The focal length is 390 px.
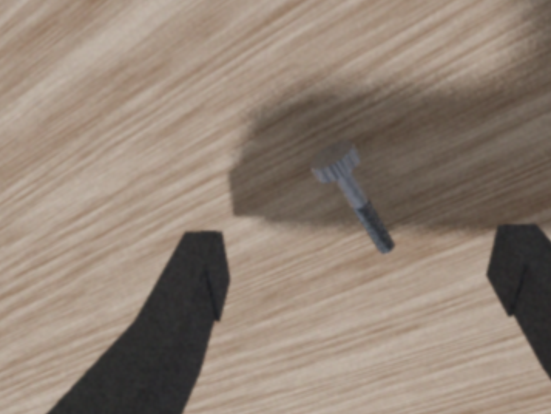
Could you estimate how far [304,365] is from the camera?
0.175 metres

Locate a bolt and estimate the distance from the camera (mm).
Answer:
(338,167), 105 mm

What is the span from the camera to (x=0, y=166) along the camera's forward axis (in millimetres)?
140

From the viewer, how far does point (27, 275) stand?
6.62 inches

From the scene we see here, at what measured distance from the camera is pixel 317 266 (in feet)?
0.472

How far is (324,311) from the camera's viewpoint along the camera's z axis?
0.511 ft

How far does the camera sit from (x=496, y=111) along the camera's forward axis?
10.3cm

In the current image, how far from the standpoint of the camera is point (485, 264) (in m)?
0.132
